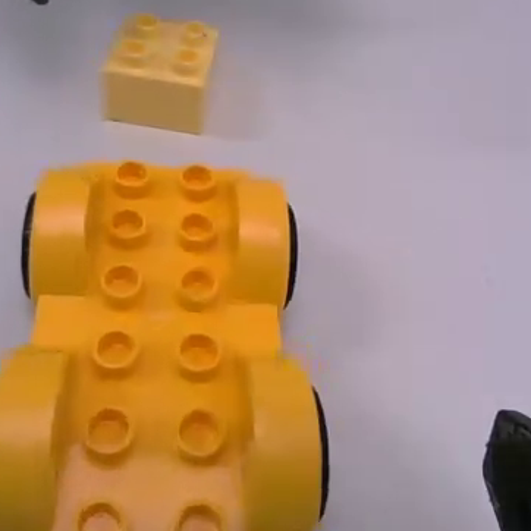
Work out how far the gripper fingertips are from the block at x=157, y=69.
1. 31.7 cm
2. 12.1 cm
3. 19.6 cm
4. 7.5 cm
Answer:
2.
